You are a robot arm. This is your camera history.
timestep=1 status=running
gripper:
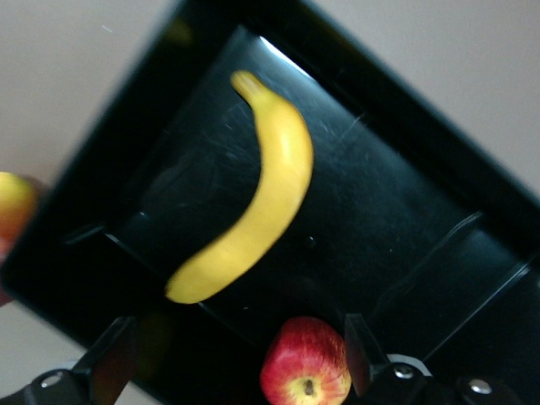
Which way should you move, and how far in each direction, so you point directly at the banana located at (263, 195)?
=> Right 0.3 inches; up 2.0 inches.
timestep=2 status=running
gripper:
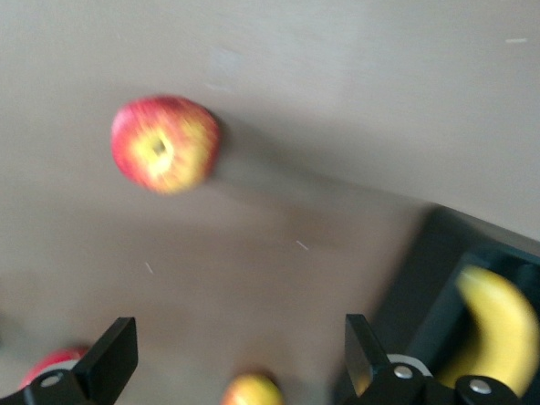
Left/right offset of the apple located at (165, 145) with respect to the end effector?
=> Left 2.2 inches.
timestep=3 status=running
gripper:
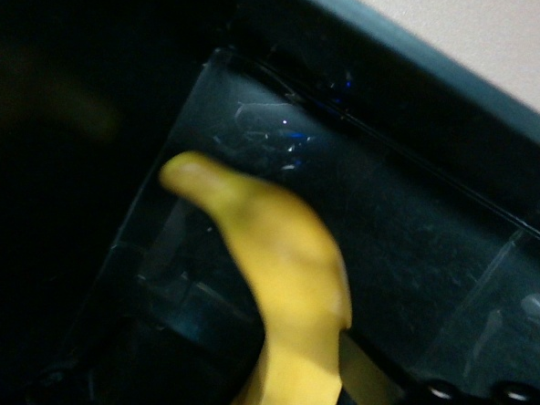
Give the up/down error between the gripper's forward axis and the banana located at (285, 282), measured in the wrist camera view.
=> Up 1.3 inches.
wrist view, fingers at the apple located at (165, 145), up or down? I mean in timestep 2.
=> Up.
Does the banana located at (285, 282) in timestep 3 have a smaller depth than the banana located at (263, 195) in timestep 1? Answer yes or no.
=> Yes.
